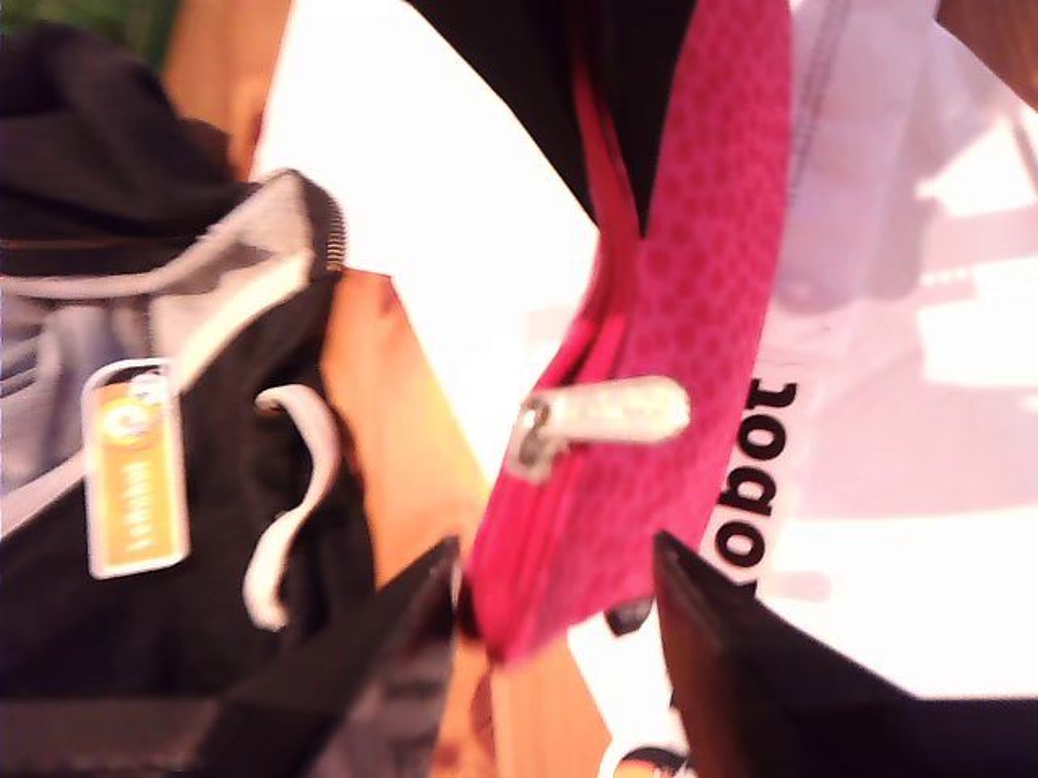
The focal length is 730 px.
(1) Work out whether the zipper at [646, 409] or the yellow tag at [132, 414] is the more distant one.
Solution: That would be the yellow tag.
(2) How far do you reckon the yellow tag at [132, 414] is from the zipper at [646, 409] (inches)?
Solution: It comes to 12.5 inches.
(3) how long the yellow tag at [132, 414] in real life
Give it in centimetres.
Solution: My estimate is 10.2 centimetres.
